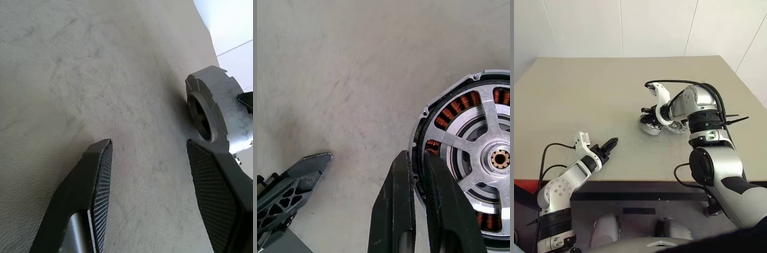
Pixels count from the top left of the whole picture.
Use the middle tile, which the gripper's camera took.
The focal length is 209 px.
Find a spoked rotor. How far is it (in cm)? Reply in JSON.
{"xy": [499, 157], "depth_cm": 9.5}
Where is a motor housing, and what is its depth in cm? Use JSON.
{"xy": [435, 113], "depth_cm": 10.4}
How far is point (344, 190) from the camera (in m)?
0.202
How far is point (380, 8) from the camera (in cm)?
17.7
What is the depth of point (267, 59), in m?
0.269
